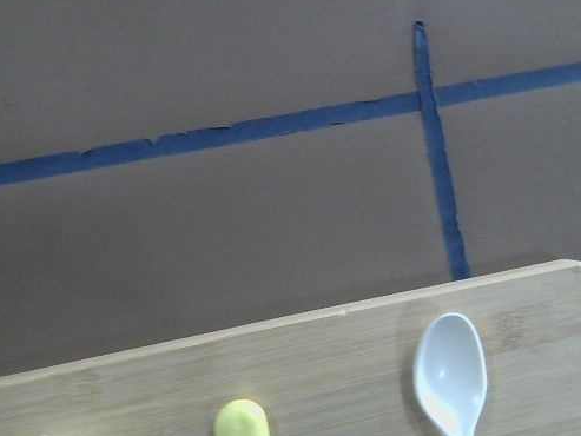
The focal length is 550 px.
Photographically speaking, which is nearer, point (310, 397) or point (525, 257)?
point (310, 397)

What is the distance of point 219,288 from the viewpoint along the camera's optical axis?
0.261 metres

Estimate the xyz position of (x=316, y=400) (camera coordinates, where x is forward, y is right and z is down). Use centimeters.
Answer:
(24.8, 1.2, 8.3)

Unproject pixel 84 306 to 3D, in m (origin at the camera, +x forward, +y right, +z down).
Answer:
(0.254, -0.095, 0.041)

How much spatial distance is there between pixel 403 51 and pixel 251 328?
0.511 ft

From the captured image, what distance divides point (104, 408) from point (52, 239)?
80 mm

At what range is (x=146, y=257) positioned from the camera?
0.258m

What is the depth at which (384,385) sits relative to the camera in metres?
0.252

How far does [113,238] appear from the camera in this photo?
258mm

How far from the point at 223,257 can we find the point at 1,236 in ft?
0.332

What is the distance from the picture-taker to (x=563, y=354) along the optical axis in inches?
10.27

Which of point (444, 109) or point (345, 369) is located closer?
point (345, 369)

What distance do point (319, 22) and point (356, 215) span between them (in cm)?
9.7

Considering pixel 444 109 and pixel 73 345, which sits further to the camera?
pixel 444 109

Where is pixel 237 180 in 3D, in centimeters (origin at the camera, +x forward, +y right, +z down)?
(26.5, -2.6, -1.8)

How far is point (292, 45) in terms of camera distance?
0.272 meters

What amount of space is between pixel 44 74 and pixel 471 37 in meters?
0.210

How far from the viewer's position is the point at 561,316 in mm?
262

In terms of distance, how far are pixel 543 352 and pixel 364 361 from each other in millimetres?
88

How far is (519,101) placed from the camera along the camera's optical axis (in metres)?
0.281

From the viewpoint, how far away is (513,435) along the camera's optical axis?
25.6 cm
